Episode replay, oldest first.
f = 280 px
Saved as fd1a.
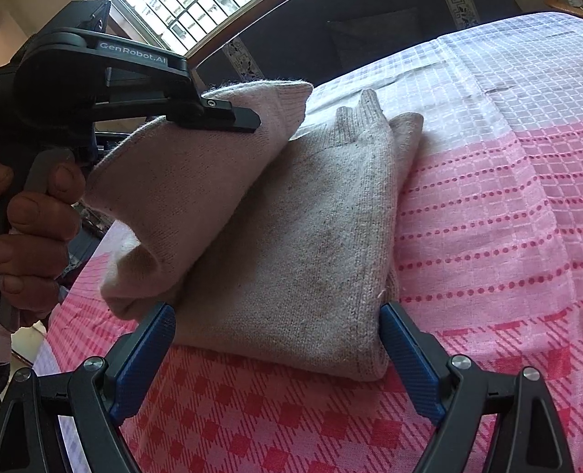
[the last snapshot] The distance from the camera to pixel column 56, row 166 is three inches.
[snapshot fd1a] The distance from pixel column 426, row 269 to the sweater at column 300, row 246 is three inches.
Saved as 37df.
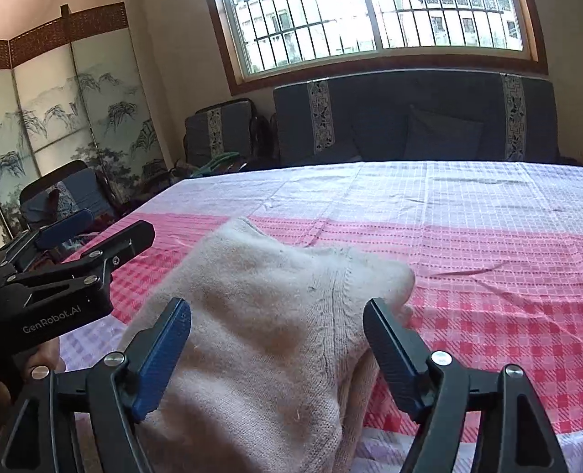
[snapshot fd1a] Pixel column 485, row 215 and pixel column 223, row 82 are fifty-seven inches apart.
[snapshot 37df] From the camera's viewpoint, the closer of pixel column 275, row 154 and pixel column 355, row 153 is pixel column 355, row 153.
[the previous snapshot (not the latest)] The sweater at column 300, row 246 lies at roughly six inches from the camera.
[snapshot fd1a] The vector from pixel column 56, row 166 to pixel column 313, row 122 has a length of twelve inches.
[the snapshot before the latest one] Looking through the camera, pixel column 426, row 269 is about five inches away.
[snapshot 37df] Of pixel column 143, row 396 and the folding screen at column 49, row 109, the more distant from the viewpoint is the folding screen at column 49, row 109.
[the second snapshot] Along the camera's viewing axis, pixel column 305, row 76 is fifty-six inches out.
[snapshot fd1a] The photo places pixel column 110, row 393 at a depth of two inches.
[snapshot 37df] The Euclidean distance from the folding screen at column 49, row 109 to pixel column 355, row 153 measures seventy-nine inches.
